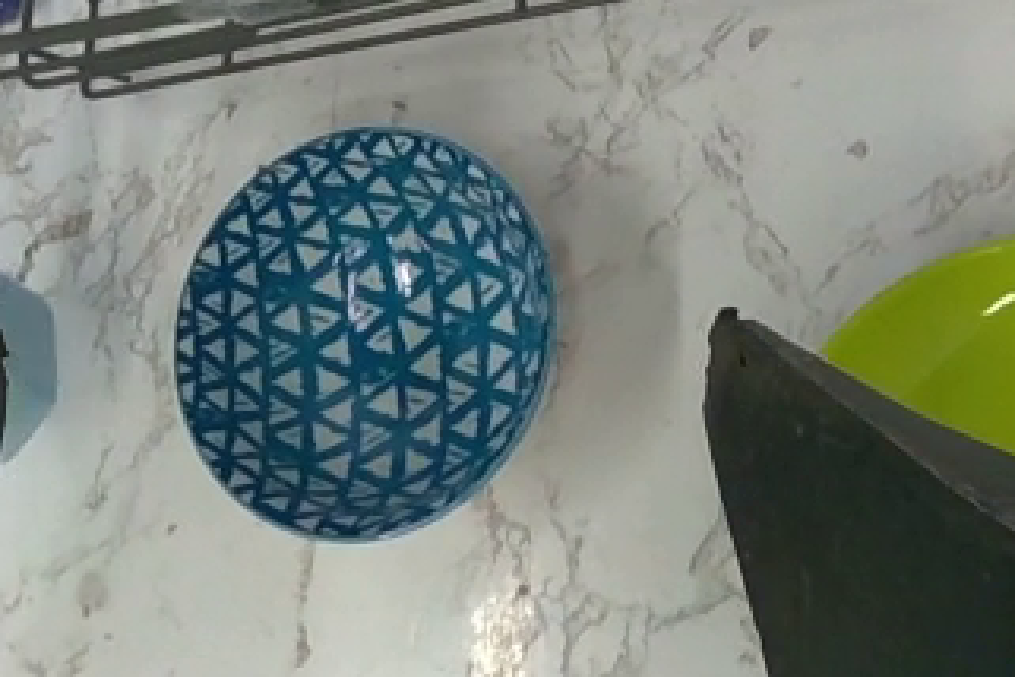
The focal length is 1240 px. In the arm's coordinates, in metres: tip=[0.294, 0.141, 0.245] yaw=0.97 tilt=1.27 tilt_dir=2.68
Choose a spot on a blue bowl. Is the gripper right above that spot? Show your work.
Blue bowl: pixel (368, 295)
Going straight down, the gripper lands at: (719, 528)
Error right in the picture ≈ -0.099 m
Error up in the picture ≈ 0.076 m
Picture right, in the arm's axes = (cos(yaw), sin(yaw)) = (cos(0.97), sin(0.97)) = (0.565, 0.825)
Picture up, in the arm's axes = (-sin(yaw), cos(yaw)) = (-0.825, 0.565)
Move = error right × picture right + error up × picture up = -0.099 × (0.565, 0.825) + 0.076 × (-0.825, 0.565) = (-0.119, -0.039) m
Goal = tip + move = (0.294, 0.141) + (-0.119, -0.039) = (0.175, 0.102) m
Distance to move = √((-0.119)² + (-0.039)²) = 0.125 m
Lined up (within 0.02 m)? 0.125 ≥ 0.02, so no
